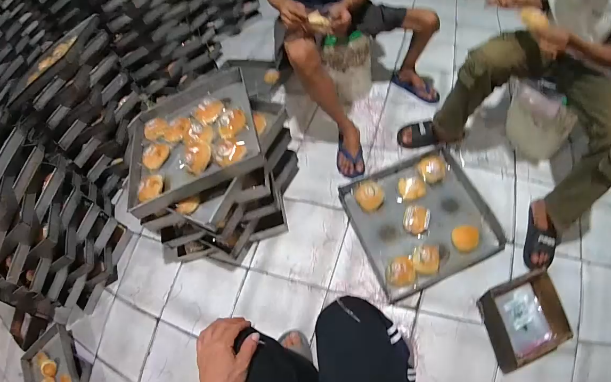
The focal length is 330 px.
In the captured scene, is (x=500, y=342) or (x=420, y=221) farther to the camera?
(x=420, y=221)

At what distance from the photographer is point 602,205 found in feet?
2.959

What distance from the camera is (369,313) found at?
576mm

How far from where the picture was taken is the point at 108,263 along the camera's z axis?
120.8cm

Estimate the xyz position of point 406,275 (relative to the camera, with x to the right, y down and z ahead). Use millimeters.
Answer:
(317, 262, 974)

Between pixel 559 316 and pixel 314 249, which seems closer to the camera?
pixel 559 316

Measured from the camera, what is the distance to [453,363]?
0.809 metres

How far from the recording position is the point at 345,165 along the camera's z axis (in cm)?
124.9

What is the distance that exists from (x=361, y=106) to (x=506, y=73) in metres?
0.712

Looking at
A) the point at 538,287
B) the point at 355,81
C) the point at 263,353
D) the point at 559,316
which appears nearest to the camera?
the point at 263,353

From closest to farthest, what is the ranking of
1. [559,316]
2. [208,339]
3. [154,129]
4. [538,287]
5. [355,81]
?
[208,339] → [559,316] → [538,287] → [154,129] → [355,81]

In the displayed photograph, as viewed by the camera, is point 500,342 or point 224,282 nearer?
point 500,342

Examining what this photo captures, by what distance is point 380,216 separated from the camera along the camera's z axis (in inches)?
44.28

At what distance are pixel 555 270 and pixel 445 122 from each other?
60.1cm

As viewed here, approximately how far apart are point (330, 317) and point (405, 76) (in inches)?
45.70

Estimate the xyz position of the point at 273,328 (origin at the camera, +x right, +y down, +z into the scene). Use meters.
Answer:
(-0.110, 0.445, 1.000)

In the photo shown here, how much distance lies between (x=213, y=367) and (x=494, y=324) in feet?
2.580

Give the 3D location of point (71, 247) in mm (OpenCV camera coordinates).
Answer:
(-897, 177, 1001)

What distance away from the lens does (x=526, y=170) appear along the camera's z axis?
111.5 cm

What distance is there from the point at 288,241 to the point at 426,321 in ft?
1.804

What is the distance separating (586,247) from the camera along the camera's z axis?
0.873 metres

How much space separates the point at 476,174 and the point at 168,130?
1.141m

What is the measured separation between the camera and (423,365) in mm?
822
